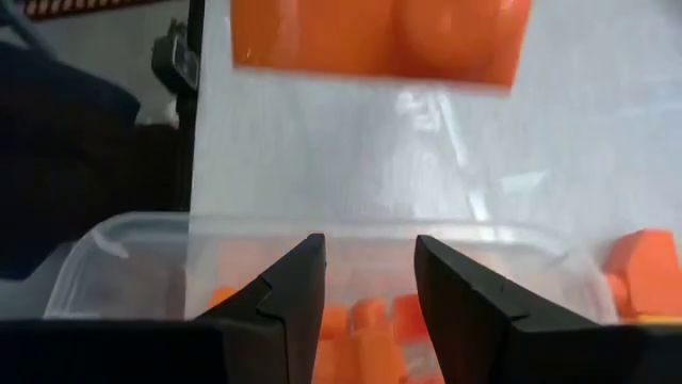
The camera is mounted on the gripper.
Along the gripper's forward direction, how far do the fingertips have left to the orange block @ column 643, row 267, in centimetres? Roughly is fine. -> 12
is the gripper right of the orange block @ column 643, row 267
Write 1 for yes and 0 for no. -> 0
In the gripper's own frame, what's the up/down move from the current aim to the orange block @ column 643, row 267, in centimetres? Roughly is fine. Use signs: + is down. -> +9
